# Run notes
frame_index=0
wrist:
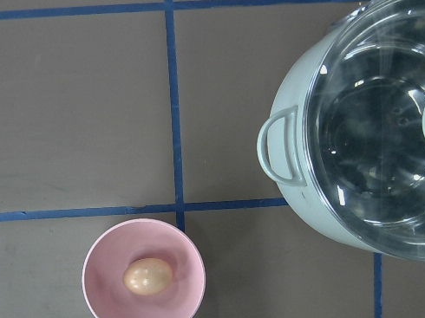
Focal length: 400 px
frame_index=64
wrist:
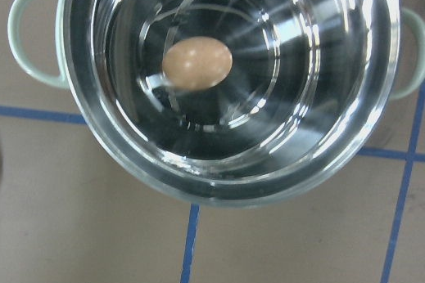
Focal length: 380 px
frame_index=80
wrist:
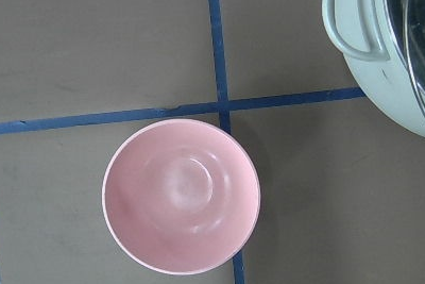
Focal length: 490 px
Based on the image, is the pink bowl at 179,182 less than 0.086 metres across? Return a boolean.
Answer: false
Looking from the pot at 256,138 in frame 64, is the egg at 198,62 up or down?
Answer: up
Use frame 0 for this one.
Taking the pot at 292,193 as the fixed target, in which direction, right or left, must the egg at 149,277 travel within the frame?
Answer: right
